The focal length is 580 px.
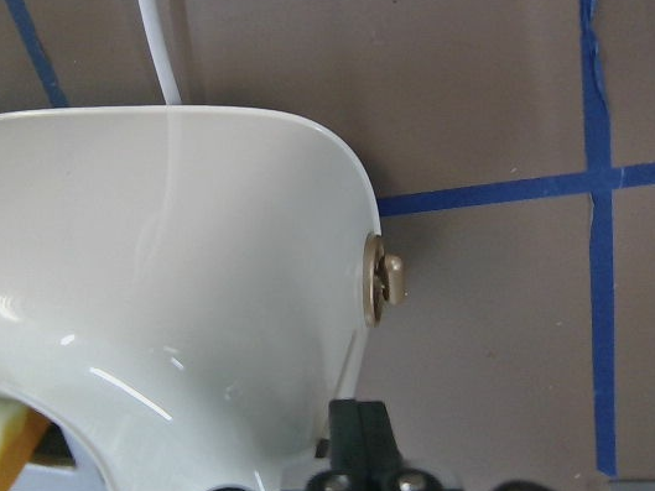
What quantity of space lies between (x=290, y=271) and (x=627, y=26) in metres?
0.157

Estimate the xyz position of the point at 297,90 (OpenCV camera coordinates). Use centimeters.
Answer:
(-1.3, -6.9, 25.5)

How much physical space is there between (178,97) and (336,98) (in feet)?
0.243

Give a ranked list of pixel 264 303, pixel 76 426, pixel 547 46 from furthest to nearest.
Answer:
pixel 547 46 → pixel 264 303 → pixel 76 426

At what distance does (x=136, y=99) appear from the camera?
10.78 inches

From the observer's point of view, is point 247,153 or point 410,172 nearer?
point 247,153

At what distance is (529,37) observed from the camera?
0.224 m

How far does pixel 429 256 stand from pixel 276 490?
0.510ft

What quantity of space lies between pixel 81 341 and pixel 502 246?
19.7cm

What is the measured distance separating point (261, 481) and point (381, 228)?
15.3cm

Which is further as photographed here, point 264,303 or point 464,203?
point 464,203

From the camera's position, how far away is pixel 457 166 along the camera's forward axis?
0.257m

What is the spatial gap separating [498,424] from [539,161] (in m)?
0.159

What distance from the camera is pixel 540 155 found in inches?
9.73

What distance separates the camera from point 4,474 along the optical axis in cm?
15.4

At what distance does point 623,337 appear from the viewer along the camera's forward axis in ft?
0.929

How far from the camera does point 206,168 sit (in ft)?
0.651

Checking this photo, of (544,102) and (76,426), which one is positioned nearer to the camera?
(76,426)

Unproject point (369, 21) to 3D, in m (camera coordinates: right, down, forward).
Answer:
(0.017, -0.092, 0.233)

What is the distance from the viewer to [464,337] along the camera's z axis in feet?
0.993

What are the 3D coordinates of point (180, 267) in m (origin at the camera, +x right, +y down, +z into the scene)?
(-0.040, 0.006, 0.155)

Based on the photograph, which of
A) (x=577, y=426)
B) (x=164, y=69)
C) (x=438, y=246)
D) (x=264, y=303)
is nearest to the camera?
(x=264, y=303)

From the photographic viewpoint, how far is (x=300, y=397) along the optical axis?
6.71 inches
